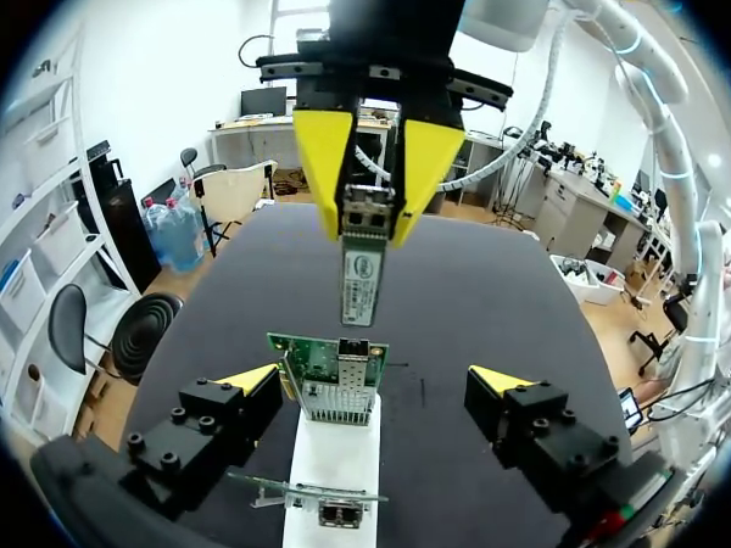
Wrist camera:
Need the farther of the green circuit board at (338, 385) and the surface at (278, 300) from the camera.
The surface at (278, 300)
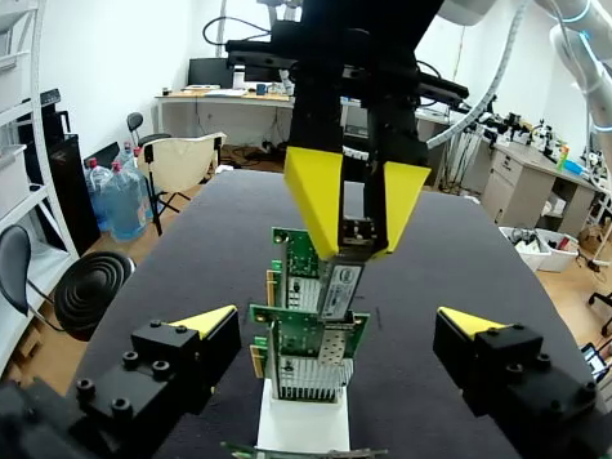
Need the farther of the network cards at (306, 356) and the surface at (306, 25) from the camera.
The network cards at (306, 356)
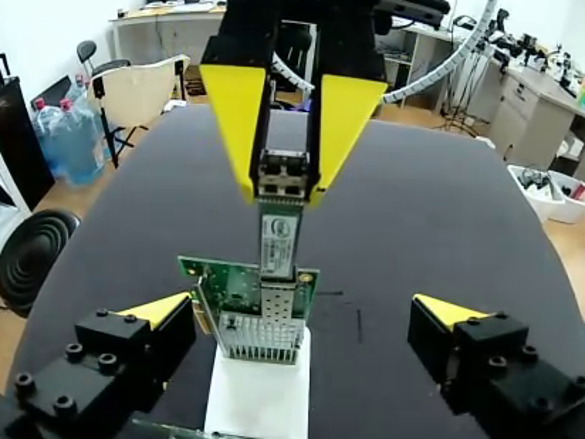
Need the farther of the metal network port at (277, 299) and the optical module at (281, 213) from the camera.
The metal network port
